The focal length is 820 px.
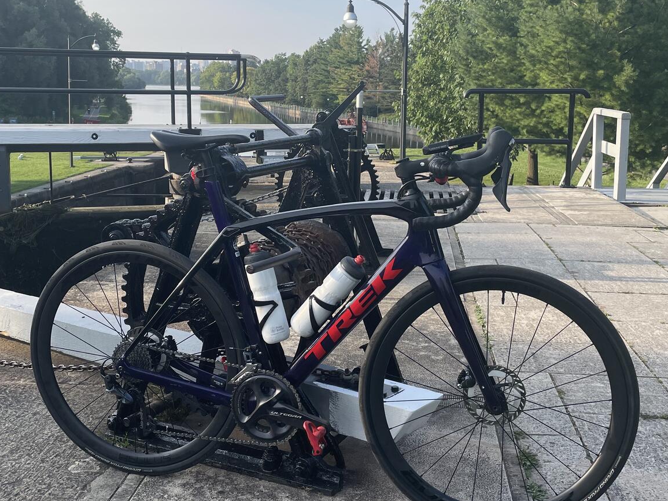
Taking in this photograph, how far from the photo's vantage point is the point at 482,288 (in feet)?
8.01

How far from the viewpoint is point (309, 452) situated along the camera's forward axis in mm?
2744

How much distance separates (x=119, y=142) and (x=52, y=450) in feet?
18.8

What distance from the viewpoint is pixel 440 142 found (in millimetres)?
2443

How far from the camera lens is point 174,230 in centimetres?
297

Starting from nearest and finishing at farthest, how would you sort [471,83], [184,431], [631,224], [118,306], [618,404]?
1. [618,404]
2. [184,431]
3. [118,306]
4. [631,224]
5. [471,83]

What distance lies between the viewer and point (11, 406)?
11.0 feet

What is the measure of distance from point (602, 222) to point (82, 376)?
224 inches

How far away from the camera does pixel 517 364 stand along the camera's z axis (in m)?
3.78

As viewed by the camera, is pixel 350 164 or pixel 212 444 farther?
pixel 350 164

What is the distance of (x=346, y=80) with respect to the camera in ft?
145

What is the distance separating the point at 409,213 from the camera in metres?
2.51

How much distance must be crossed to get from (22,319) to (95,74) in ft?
224

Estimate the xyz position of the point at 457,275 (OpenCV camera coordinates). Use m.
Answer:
(0.37, 0.07, 2.45)

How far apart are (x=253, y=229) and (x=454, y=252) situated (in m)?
3.58

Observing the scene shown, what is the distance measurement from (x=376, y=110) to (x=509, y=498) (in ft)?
11.0

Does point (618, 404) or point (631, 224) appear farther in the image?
point (631, 224)

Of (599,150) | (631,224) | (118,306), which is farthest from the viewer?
(599,150)

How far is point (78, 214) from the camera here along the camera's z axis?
7.04 meters

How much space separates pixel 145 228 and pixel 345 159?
5.27 ft

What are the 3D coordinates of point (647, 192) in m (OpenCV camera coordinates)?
(3.79, -0.70, 9.91)

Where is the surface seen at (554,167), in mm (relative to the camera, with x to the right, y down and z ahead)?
(11014, -4159, 40966)

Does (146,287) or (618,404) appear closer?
(618,404)
